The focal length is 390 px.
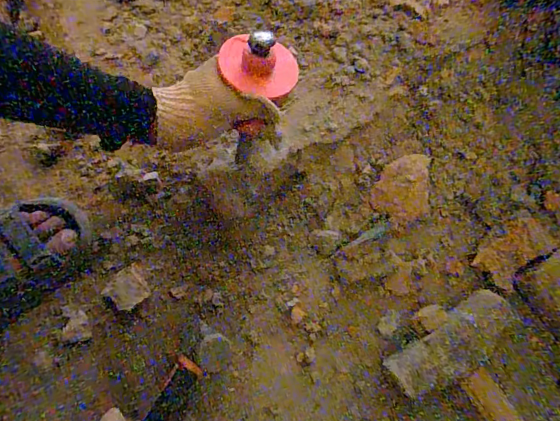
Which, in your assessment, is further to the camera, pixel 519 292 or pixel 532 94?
pixel 532 94

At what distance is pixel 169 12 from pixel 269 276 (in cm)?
40.1

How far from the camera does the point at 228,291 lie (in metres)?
0.50

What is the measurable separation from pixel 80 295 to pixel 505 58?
0.67 m

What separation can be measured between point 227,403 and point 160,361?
9.5cm

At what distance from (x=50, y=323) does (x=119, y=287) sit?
0.302ft

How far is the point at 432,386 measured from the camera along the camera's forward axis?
1.496ft

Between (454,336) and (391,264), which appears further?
(391,264)

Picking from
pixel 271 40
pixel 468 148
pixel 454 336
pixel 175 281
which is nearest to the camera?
pixel 271 40

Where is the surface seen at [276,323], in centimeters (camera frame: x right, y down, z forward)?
(-0.5, 14.2, 49.2)

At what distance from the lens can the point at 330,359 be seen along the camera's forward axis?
482 millimetres

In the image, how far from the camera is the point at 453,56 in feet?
1.86

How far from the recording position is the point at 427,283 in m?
0.51

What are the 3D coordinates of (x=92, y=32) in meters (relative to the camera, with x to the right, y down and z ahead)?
(-0.259, -0.246, 0.533)

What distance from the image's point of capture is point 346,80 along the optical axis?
1.753 ft

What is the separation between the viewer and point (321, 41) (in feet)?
1.85

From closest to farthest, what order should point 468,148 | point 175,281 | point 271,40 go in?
point 271,40
point 175,281
point 468,148

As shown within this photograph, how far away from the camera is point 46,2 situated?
1.766 ft

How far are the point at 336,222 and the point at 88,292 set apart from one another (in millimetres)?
329

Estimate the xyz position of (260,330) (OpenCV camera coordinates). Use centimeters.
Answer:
(-2.4, 14.9, 48.9)

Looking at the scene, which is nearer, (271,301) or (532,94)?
(271,301)

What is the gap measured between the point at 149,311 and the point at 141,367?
0.07 m

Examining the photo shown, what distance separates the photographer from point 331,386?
1.576ft
